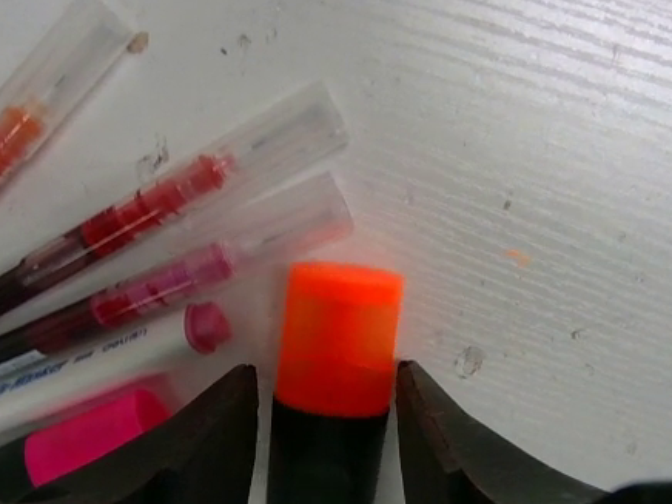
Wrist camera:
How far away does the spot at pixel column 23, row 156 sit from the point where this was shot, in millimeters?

146

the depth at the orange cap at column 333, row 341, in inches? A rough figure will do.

5

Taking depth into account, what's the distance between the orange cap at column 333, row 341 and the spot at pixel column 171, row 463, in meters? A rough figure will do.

0.05

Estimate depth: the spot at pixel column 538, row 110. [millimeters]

139

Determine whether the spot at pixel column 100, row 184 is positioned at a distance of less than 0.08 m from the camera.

No

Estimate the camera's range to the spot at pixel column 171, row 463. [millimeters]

85

